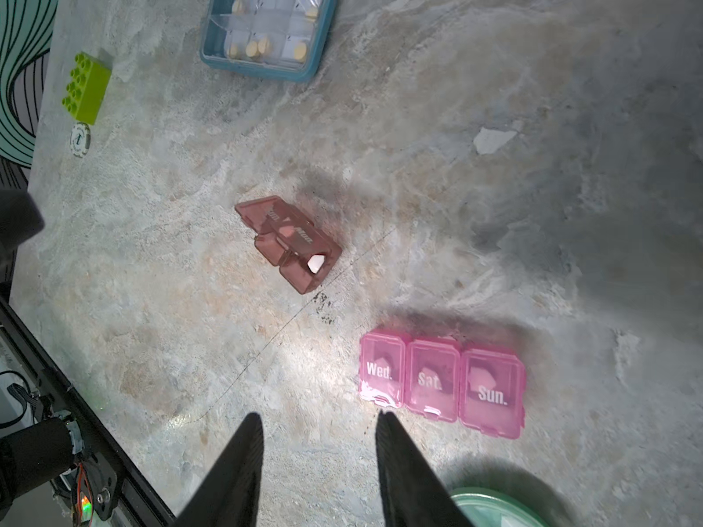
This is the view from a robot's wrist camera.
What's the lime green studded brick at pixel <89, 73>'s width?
4.1 cm
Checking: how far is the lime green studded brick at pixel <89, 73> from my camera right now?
32.6 cm
